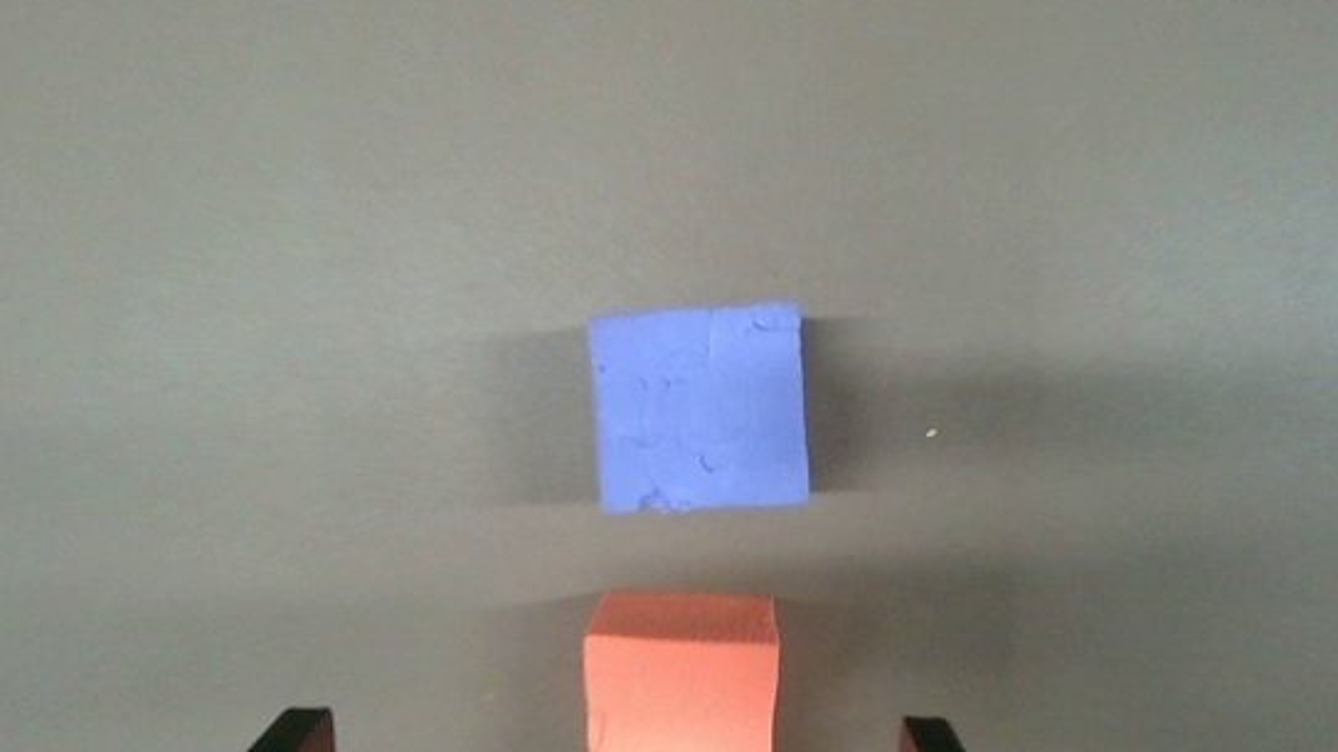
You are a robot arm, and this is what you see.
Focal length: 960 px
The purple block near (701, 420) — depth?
0.276 m.
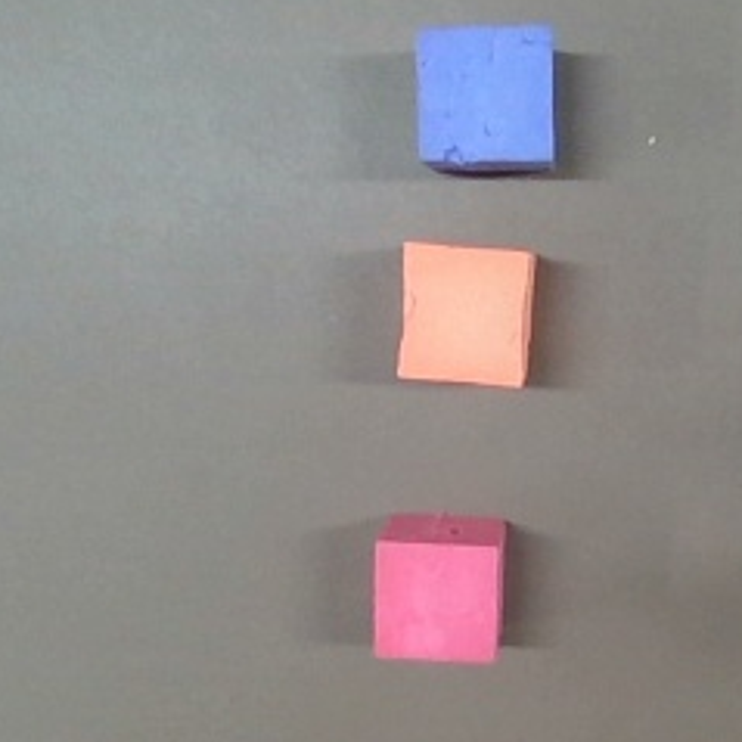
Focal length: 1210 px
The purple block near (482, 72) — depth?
0.537 m.
